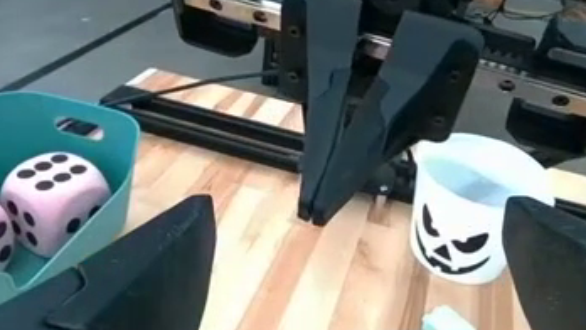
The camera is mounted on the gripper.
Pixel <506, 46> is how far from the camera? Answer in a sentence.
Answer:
Measured from the camera, pixel <506, 46> is 196 mm away.
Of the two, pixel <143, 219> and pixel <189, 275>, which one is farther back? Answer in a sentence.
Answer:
Checking pixel <143, 219> against pixel <189, 275>, the farther from the camera turns out to be pixel <143, 219>.
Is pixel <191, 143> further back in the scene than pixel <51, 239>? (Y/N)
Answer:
Y
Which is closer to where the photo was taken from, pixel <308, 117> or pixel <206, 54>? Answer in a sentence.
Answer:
In the comparison between pixel <308, 117> and pixel <206, 54>, the closer to the camera is pixel <308, 117>.
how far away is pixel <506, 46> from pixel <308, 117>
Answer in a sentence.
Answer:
The 3D distance between pixel <308, 117> and pixel <506, 46> comes to 80 mm.
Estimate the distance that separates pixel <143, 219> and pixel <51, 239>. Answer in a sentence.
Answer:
The estimated distance from pixel <51, 239> to pixel <143, 219> is 115 mm.
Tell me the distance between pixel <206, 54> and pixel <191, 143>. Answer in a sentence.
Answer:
The distance separating pixel <206, 54> and pixel <191, 143> is roughly 2376 mm.
